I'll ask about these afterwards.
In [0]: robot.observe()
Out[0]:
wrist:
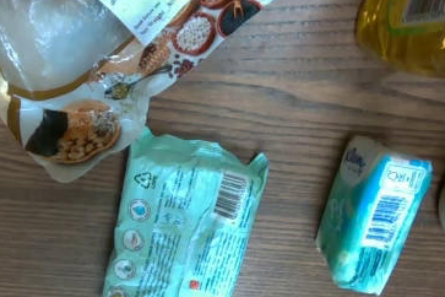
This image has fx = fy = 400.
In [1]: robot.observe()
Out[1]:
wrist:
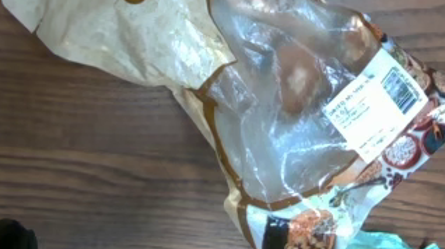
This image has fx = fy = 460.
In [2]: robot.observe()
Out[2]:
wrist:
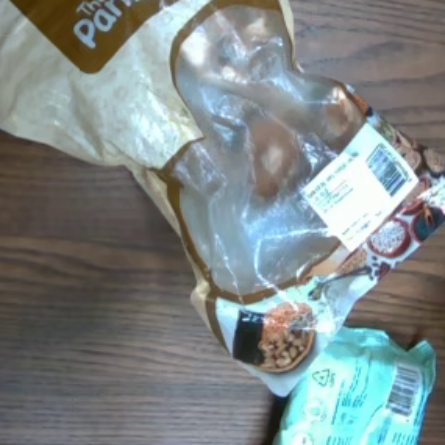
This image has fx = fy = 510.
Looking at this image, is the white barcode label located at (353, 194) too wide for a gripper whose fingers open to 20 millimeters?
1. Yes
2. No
1
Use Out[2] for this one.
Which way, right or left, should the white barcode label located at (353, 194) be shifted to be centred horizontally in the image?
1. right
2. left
2
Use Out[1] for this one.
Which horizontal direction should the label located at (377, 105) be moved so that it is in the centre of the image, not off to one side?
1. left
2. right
1
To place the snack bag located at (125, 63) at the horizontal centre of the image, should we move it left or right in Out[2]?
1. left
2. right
2
